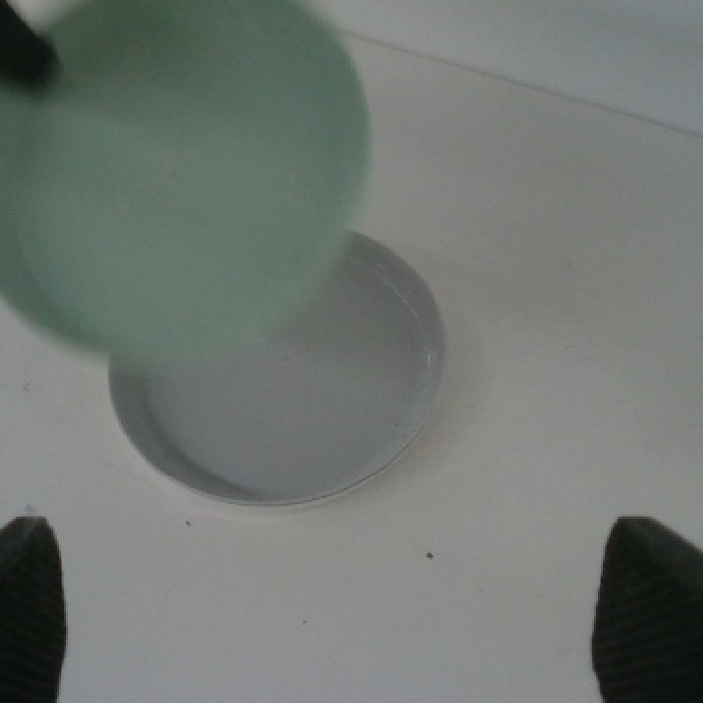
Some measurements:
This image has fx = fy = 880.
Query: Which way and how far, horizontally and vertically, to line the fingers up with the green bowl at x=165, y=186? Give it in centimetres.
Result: 6.3cm left / 0.0cm up
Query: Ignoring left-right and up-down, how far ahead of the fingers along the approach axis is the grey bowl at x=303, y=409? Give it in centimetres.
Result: 33.6cm
